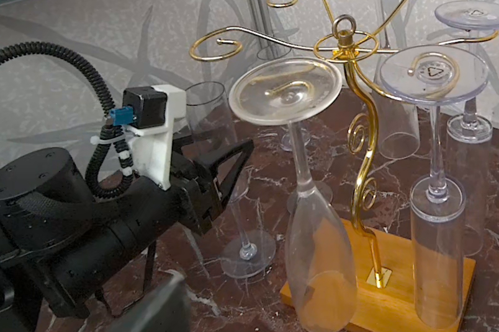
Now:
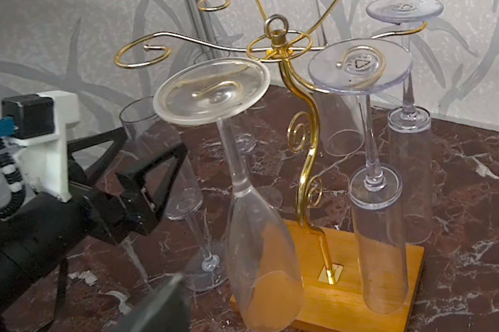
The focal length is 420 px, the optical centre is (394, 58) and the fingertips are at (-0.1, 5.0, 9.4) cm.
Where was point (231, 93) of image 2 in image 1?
[303, 94]
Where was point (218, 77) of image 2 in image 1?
[289, 75]
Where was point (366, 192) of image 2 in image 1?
[428, 203]
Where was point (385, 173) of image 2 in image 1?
[449, 185]
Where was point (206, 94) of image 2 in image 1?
[278, 93]
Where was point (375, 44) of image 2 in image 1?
[448, 52]
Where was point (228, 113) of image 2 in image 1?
[301, 116]
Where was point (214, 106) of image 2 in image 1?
[286, 107]
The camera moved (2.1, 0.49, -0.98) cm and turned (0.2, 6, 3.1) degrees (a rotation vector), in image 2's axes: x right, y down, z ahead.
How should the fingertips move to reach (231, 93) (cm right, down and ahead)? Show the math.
Match in image 1: (303, 94)
Lens distortion: small
Corrected for the turn = (303, 94) rotated by (-0.2, -6, -3.1) degrees = (258, 103)
Disparity in x = 258 - 231 = 27 px
Pixels from centre = 258 - 394 = -136 px
Depth = (focal length · move right - pixels from centre · move ahead) / disparity = (420 · 2.1 - (-136) · (-0.98)) / 27 = (882 - 133.28) / 27 = 748.72 / 27 = 27.7 cm
Right of the camera = (x - centre x) · depth / focal length = (231 - 394) · 27.7 / 420 = -10.8 cm
Down from the camera = (y - centre y) · depth / focal length = (93 - 58) · 27.7 / 420 = 2.3 cm
Offset = (right, down, depth) - fingertips = (-10.8, 2.3, 27.7) - (-0.1, 5.0, 9.4) = (-10.7, -2.7, 18.3) cm
Between the fingers? no
